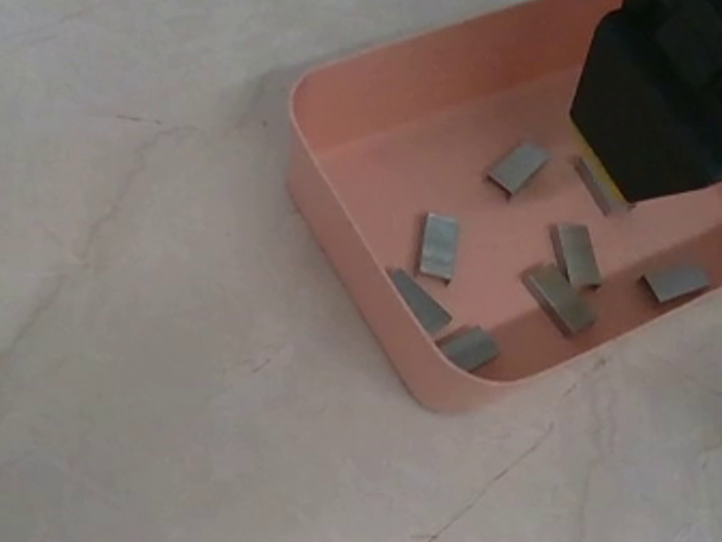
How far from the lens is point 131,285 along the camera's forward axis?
0.954ft

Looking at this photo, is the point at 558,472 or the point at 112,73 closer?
the point at 558,472

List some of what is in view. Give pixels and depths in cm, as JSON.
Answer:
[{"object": "tray", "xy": [423, 378], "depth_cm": 27.6}]

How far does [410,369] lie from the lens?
281mm

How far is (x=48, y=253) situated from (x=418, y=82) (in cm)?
15.6

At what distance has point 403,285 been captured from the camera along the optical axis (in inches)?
12.17

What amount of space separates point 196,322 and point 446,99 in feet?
0.472

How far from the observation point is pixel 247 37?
0.362 metres

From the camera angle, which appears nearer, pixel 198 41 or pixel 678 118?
pixel 678 118

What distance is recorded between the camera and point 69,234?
296 millimetres

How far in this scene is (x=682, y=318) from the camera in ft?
1.115

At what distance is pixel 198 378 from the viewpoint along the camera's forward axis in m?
0.280

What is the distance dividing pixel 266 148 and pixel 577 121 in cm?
11.4

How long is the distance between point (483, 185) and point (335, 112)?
0.067 m

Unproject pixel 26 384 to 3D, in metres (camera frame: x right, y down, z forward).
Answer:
(-0.110, 0.037, 0.264)

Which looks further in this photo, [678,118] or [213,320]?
[213,320]

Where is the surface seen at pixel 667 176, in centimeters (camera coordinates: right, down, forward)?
(9.1, -2.7, 27.2)

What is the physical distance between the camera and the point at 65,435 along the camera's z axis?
258 mm
